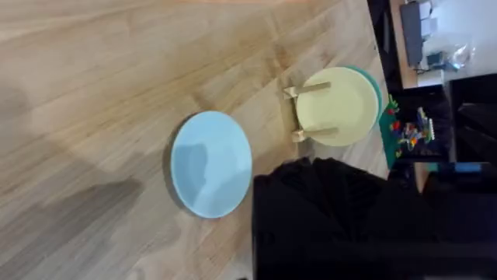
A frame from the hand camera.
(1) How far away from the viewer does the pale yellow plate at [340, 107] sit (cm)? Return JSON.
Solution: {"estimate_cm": 40.7}
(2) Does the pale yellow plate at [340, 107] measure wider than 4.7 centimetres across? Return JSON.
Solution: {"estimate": true}
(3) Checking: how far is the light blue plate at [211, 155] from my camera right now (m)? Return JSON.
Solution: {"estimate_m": 0.305}
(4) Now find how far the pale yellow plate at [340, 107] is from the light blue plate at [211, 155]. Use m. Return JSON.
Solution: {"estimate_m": 0.210}
